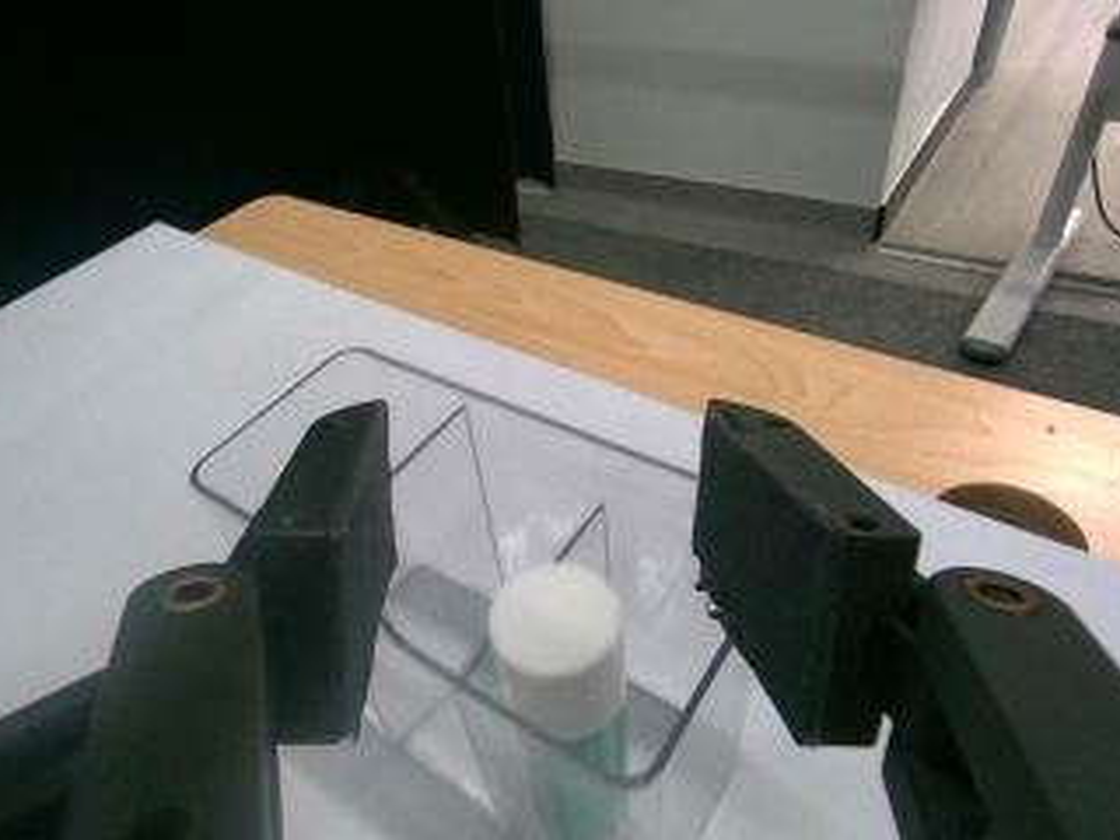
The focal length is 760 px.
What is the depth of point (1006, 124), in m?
1.83
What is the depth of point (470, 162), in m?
1.43
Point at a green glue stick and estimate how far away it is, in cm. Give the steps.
Pixel: (554, 610)
Endpoints: (510, 706), (625, 698)
Span in the image = √((625 - 510)² + (706 - 698)²) = 115 px
Actual span ≈ 2.2 cm
Depth = focal length × actual span / span in the image = 760 × 2.2 / 115 = 14.5 cm
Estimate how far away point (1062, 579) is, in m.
0.24
